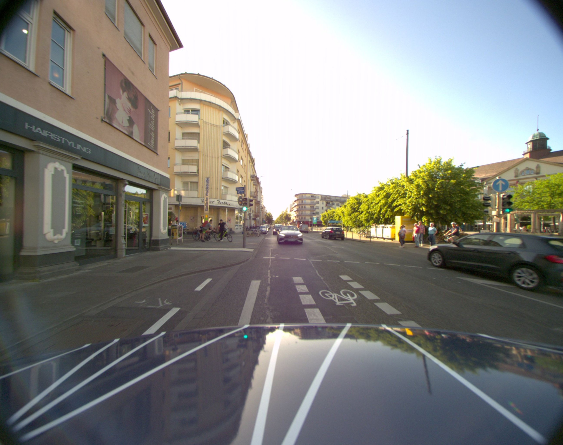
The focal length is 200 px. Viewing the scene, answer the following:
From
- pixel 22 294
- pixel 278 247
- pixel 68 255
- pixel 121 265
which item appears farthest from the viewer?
pixel 278 247

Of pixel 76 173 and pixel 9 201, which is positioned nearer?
pixel 9 201

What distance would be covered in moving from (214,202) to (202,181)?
3.80 m

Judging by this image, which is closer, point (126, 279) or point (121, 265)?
point (126, 279)

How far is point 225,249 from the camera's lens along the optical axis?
12.2 meters

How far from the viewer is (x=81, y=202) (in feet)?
20.1

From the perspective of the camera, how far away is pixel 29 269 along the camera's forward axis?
4573mm

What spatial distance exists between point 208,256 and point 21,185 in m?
6.13

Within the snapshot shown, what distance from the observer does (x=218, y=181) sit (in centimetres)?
2640

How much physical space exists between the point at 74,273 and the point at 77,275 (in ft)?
0.33

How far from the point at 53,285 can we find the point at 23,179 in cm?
258

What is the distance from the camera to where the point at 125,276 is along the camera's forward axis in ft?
18.7

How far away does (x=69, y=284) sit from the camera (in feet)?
15.9

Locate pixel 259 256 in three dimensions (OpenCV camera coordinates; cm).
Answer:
(-115, 161, 1005)

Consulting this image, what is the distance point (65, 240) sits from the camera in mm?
5329

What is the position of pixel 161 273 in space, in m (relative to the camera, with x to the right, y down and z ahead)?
(-3.81, 1.53, 6.25)

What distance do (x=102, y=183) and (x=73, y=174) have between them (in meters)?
1.20

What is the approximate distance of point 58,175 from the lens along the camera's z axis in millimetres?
5064

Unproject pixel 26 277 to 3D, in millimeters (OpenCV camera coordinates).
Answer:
(-5854, 1206, 4519)

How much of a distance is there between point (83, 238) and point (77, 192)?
1.44 m

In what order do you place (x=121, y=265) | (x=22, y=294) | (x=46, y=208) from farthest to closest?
(x=121, y=265)
(x=46, y=208)
(x=22, y=294)

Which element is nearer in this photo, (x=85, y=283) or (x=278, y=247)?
(x=85, y=283)

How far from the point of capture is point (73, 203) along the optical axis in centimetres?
593
